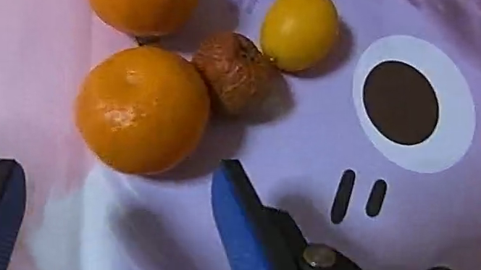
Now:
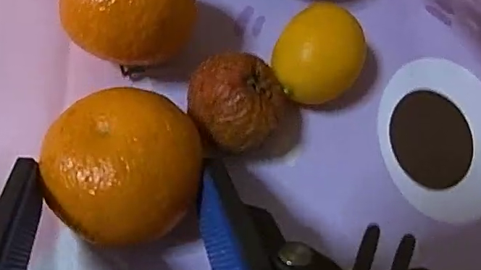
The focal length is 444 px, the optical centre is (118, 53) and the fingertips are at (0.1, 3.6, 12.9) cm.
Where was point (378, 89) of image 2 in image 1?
[353, 59]
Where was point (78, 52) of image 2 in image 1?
[102, 27]
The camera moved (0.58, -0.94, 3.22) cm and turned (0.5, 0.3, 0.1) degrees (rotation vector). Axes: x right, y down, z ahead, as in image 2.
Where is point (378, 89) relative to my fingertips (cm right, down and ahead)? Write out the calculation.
In image 1: (353, 59)
Lens distortion: too large to triangulate
Depth ≈ 14.4 cm
Right of the camera ≈ 9.7 cm
Down from the camera ≈ 1.3 cm
Offset = (right, down, depth) − fingertips = (9.7, 1.3, 14.4) − (0.1, 3.6, 12.9) = (9.6, -2.3, 1.5) cm
If I closed now, would that point be between the fingertips? no
